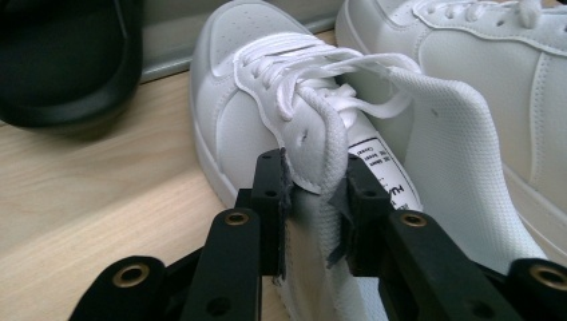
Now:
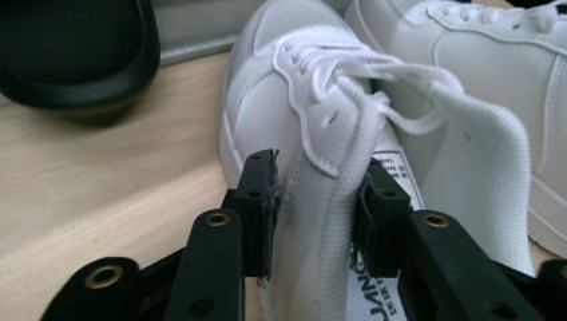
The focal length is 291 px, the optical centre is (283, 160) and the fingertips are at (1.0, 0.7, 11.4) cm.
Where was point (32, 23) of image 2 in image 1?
[28, 50]
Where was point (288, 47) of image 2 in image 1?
[245, 61]
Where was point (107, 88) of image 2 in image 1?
[85, 106]
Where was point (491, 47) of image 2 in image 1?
[475, 46]
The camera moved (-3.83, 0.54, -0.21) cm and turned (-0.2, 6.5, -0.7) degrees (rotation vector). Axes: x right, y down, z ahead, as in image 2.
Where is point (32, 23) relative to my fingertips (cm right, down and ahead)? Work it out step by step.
Same point in image 1: (28, 50)
Lens distortion: small
With the camera's turn undone = (28, 50) rotated by (0.2, -6.5, 0.7) degrees = (-36, 32)
Shift in x = -36 - 32 = -68 px
Pixels from centre = -36 - 283 = -319 px
Depth = (focal length × move right - pixels from centre × move ahead) / shift = (291 × (-3.83) - (-319) × (-0.21)) / (-68) = (-1114.53 - 66.99) / (-68) = -1181.52 / (-68) = 17.4 cm
Right of the camera = (x - centre x) × depth / focal length = (32 - 283) × 17.4 / 291 = -15.0 cm
Down from the camera = (y - centre y) × depth / focal length = (23 - 160) × 17.4 / 291 = -8.2 cm
From the fingertips = (right, down, depth) - fingertips = (-15.0, -8.2, 17.4) - (1.0, 0.7, 11.4) = (-16.0, -8.9, 6.0) cm
Would the fingertips close on that exact spot? no
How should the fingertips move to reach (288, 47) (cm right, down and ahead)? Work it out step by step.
Same point in image 1: (245, 61)
Lens distortion: small
With the camera's turn undone = (245, 61) rotated by (0.2, -6.5, 0.7) degrees = (212, 57)
Shift in x = 212 - 288 = -76 px
Pixels from centre = 212 - 283 = -71 px
Depth = (focal length × move right - pixels from centre × move ahead) / shift = (291 × (-3.83) - (-71) × (-0.21)) / (-76) = (-1114.53 - 14.91) / (-76) = -1129.44 / (-76) = 14.9 cm
Right of the camera = (x - centre x) × depth / focal length = (288 - 283) × 14.9 / 291 = 0.3 cm
Down from the camera = (y - centre y) × depth / focal length = (47 - 160) × 14.9 / 291 = -5.8 cm
From the fingertips = (right, down, depth) - fingertips = (0.3, -5.8, 14.9) - (1.0, 0.7, 11.4) = (-0.7, -6.5, 3.5) cm
Would the fingertips close on that exact spot? no
